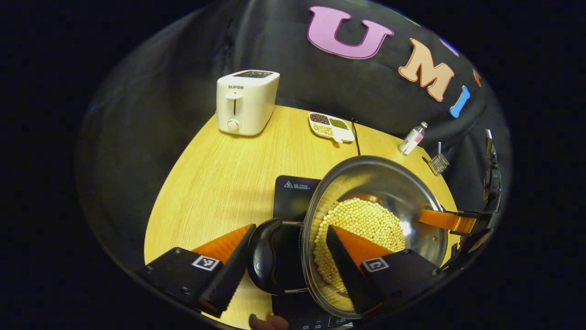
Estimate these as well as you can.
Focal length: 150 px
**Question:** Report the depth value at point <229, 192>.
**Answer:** Approx. 24.9 centimeters.

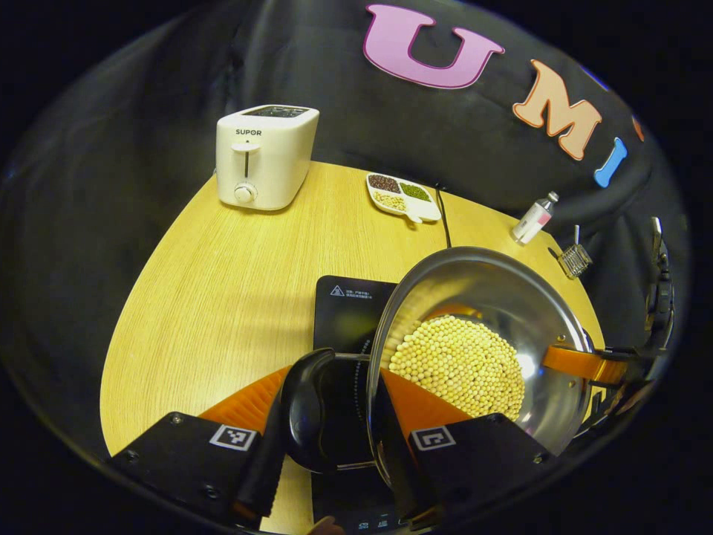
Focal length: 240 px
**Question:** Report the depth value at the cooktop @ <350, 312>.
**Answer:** Approx. 21.9 centimeters.

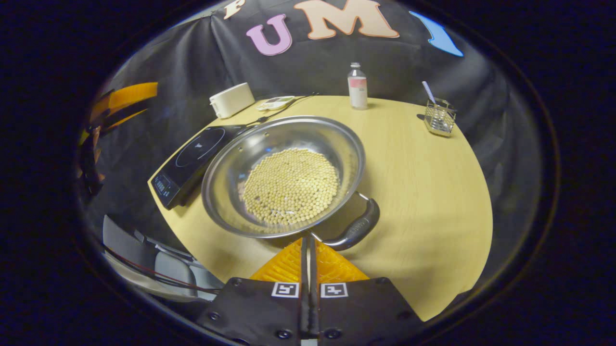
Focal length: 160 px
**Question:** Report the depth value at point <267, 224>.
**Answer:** Approx. 23.0 centimeters.

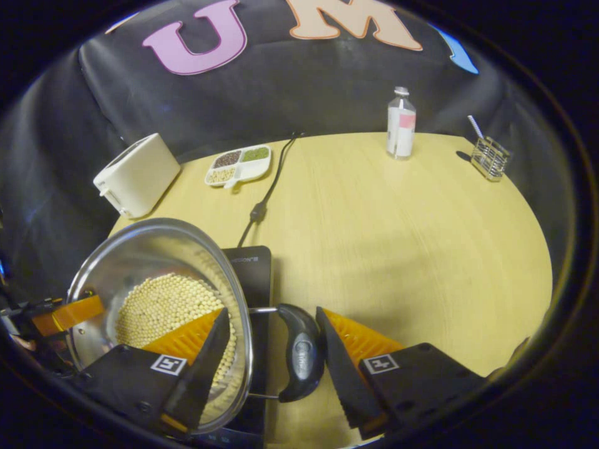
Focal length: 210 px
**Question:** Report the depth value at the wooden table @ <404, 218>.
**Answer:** Approx. 30.2 centimeters.

